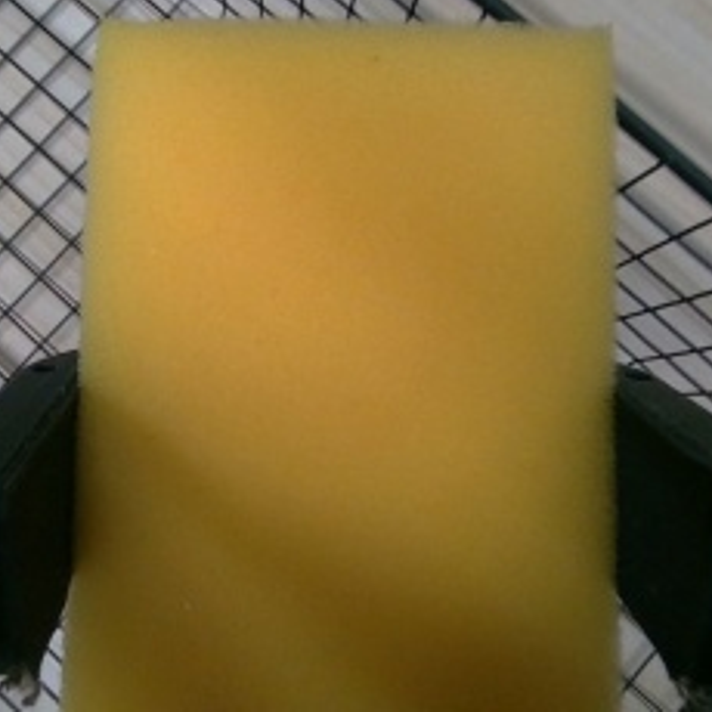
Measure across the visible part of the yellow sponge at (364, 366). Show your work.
Physical size ~ 6.5 cm
Edges: (82, 366), (611, 366)
Size in the image = 611 - 82 = 529 px
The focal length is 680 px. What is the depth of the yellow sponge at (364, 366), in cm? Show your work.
Distance from the camera = focal length * physical size / size in the image = 680 * 6.5 / 529 = 8.4 cm
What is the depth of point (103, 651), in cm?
8.0
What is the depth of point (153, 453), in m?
0.081
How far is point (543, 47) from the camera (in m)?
0.083
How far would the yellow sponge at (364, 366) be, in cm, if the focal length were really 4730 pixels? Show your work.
Distance from the camera = focal length * physical size / size in the image = 4730 * 6.5 / 529 = 58.1 cm
